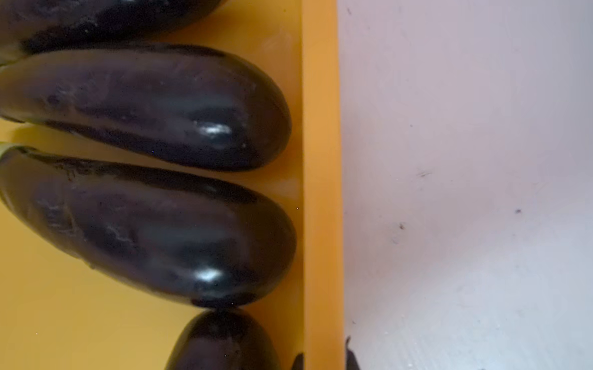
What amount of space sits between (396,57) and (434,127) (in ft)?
0.12

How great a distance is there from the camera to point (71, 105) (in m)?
0.13

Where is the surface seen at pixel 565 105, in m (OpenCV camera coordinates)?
(0.129, -0.035, 0.148)

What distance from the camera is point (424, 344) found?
0.15m

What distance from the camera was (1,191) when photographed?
0.473 ft

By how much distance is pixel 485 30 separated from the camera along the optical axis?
0.16m

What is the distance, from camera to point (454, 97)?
0.16 meters

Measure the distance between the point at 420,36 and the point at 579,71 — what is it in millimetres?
77

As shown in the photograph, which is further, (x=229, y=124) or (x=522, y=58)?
(x=522, y=58)

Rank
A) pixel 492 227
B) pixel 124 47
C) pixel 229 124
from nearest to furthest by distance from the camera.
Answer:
pixel 229 124
pixel 124 47
pixel 492 227

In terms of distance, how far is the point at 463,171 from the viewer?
154 mm

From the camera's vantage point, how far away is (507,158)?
0.496 feet

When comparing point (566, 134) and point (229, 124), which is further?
point (566, 134)

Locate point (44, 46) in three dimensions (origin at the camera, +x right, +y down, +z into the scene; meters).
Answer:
(-0.101, -0.053, 0.145)

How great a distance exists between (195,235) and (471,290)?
12.4 cm

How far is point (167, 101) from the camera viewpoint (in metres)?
0.11

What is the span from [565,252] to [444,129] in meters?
0.07

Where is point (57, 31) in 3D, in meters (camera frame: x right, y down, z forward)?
(-0.092, -0.056, 0.139)

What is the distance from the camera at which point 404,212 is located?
0.16 m

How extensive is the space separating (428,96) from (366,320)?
0.344 ft

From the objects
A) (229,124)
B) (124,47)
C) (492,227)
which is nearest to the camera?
(229,124)

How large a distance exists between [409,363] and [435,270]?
0.135 feet
